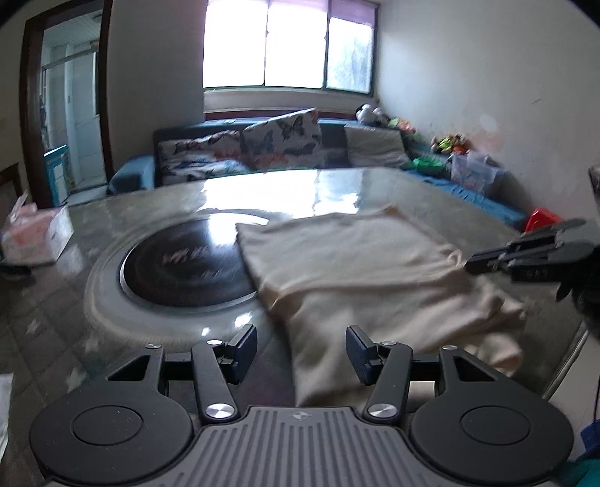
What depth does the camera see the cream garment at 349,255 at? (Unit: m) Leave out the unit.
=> 0.34
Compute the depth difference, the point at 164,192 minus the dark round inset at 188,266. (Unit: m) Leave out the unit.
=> 0.23
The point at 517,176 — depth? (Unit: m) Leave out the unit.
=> 1.62
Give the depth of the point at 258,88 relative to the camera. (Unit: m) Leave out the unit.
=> 2.43
